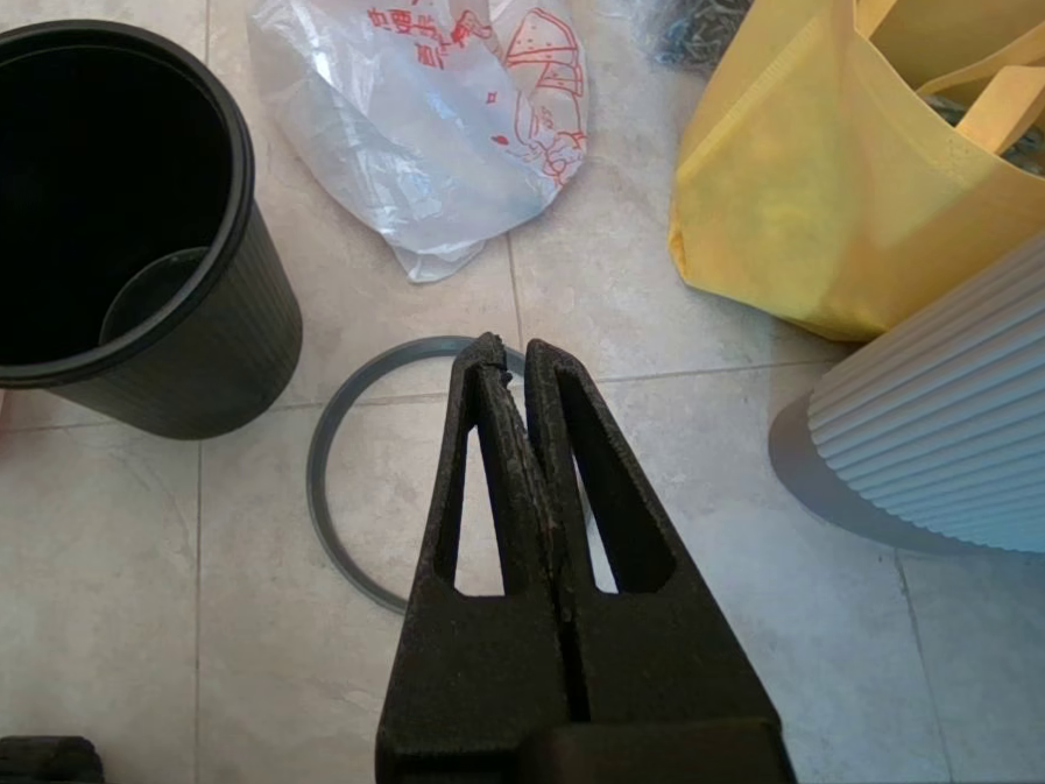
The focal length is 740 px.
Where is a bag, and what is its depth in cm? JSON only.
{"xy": [421, 78], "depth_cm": 58.9}
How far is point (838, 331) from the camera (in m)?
0.61
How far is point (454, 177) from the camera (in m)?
0.64
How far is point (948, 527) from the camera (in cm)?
53.2
